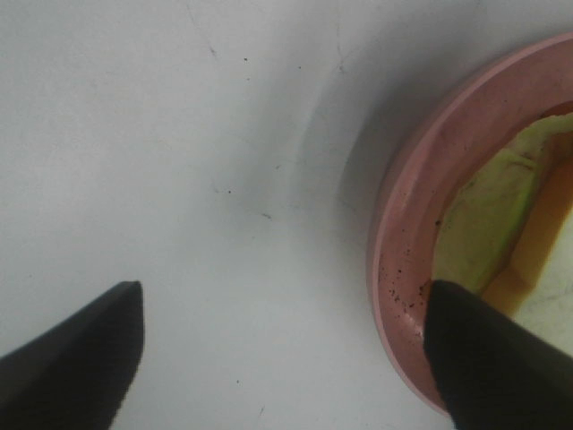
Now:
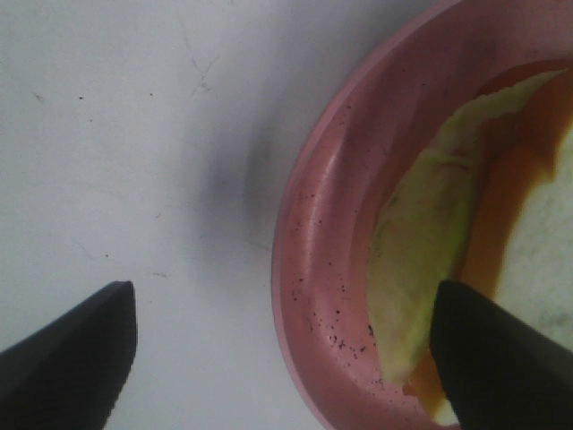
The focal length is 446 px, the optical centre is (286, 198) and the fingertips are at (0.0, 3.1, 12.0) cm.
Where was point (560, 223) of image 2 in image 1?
out of view
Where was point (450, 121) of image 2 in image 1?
[526, 130]
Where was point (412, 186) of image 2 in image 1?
[486, 176]
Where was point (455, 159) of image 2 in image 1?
[523, 160]
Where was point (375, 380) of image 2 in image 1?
[415, 332]
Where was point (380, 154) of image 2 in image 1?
[461, 148]
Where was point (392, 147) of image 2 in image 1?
[472, 144]
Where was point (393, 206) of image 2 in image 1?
[469, 189]
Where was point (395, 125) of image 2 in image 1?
[477, 128]
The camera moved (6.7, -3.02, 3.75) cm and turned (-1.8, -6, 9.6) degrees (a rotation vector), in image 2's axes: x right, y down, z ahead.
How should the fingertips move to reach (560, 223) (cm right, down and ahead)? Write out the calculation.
Match in image 1: out of view, so can't triangulate
Depth by eye ≈ 14.0 cm
Right of the camera = (x - centre x) * depth / focal length = (560 - 286) * 14.0 / 446 = 8.6 cm
Down from the camera = (y - centre y) * depth / focal length = (223 - 198) * 14.0 / 446 = 0.8 cm
Offset = (right, down, depth) - fingertips = (8.6, 0.8, 14.0) - (0.0, 3.1, 12.0) = (8.6, -2.3, 2.0) cm
If I closed now, would that point be between the fingertips? no
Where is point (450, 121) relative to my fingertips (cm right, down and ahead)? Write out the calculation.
Match in image 1: (526, 130)
Lens distortion: small
Without the rotation = (526, 130) rotated by (1.8, 6, -9.6) degrees = (574, 65)
Disparity in x = 574 - 450 = 124 px
Pixels from centre = 574 - 286 = 288 px
Depth = (focal length * move right - pixels from centre * move ahead) / disparity = (446 * 6.7 - 288 * 3.75) / 124 = (2988.2 - 1080) / 124 = 1908.2 / 124 = 15.4 cm
Right of the camera = (x - centre x) * depth / focal length = (450 - 286) * 15.4 / 446 = 5.7 cm
Down from the camera = (y - centre y) * depth / focal length = (121 - 198) * 15.4 / 446 = -2.7 cm
Offset = (right, down, depth) - fingertips = (5.7, -2.7, 15.4) - (0.0, 3.1, 12.0) = (5.7, -5.8, 3.4) cm
If I closed now, would that point be between the fingertips? no
